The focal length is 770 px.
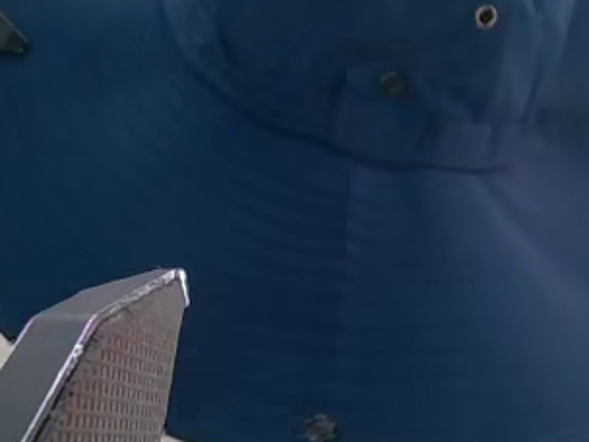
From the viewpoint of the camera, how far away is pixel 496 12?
196 millimetres

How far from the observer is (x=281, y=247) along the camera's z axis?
0.191m

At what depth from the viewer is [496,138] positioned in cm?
21.8

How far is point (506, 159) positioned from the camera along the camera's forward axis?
22.2 cm

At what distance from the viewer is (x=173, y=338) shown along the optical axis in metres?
0.099

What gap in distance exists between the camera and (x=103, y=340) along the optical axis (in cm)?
7.5

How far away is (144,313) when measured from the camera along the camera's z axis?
0.086 metres

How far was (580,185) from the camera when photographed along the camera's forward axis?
0.222m

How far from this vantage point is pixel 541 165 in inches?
8.79
